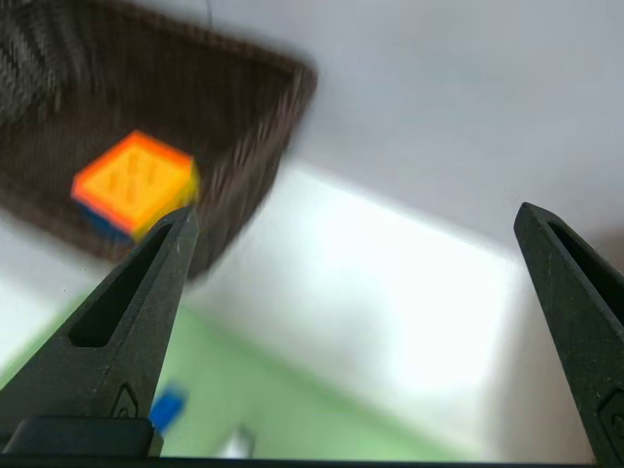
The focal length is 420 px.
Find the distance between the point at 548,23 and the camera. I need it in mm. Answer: 217
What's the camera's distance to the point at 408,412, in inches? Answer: 10.0
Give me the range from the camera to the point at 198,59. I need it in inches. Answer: 13.2
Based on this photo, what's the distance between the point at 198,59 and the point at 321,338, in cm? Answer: 23.4
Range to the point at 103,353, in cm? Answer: 7.6
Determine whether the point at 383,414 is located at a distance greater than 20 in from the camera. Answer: no
